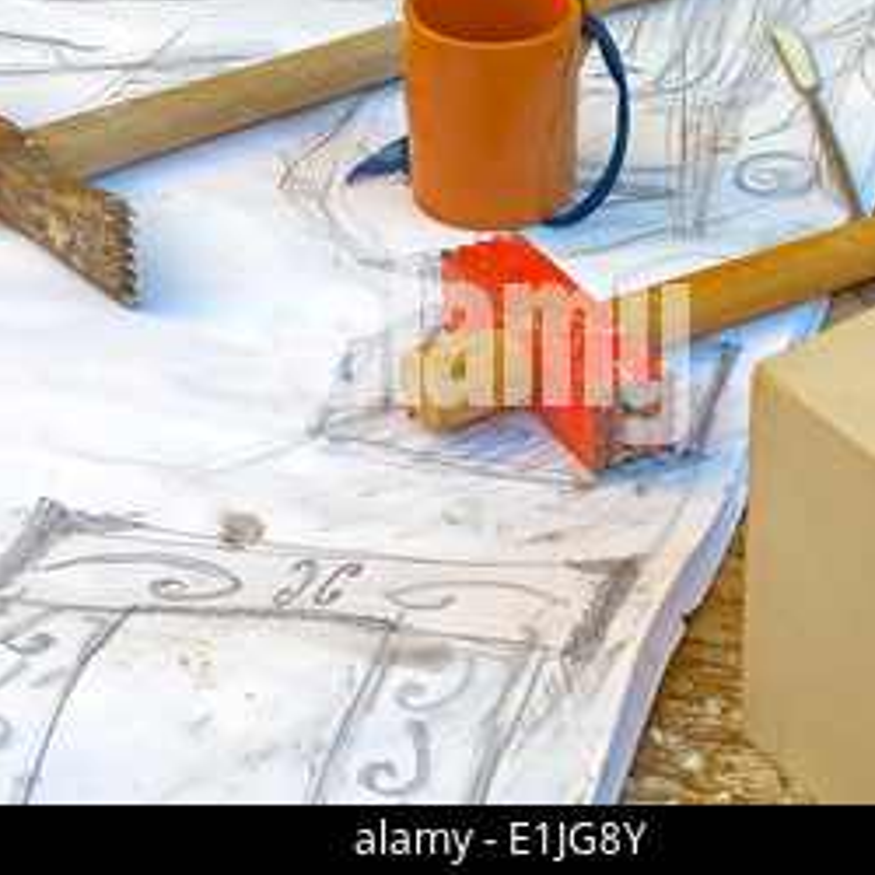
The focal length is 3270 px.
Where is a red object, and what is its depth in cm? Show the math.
Pixel: (568, 351)
Opposite edges: (470, 246), (659, 449)
Size in the image = sqrt((659 - 470)^2 + (449 - 246)^2) = 277 px
Real size: about 9.8 cm
Depth = focal length * real size / size in the image = 3270 * 9.8 / 277 = 115.7 cm
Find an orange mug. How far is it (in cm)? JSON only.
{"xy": [498, 96], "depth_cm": 126.1}
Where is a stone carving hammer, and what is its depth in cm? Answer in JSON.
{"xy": [617, 334], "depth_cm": 116.3}
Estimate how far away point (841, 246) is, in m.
1.235
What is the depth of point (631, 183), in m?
1.331
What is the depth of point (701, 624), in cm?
110.9
